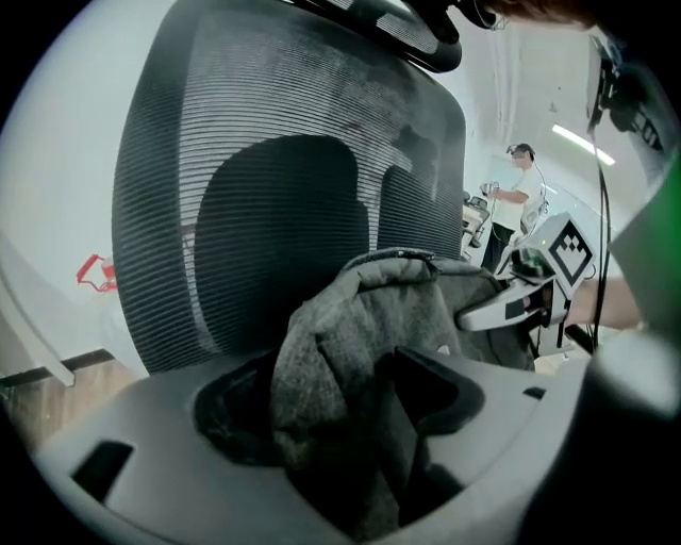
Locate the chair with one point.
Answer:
[266,138]

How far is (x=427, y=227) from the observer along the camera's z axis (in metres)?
0.203

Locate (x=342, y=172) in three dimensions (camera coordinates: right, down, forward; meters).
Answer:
(0.001, -0.085, 0.123)

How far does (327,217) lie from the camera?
0.409 ft

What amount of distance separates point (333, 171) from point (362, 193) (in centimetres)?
3.3

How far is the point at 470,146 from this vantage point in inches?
62.37

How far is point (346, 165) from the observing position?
0.403 feet

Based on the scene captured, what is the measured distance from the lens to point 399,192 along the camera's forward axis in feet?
0.538

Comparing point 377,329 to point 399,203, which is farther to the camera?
point 399,203

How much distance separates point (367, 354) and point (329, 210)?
113mm

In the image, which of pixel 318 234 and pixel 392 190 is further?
pixel 392 190

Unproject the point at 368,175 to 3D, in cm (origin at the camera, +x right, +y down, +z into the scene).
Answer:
(2.6, -9.3, 13.7)

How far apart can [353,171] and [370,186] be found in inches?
0.89

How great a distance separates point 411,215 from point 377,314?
0.440 feet

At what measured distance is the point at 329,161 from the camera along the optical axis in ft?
0.376

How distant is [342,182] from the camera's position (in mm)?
125

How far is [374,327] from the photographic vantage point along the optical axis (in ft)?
0.369

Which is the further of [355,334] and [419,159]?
[419,159]
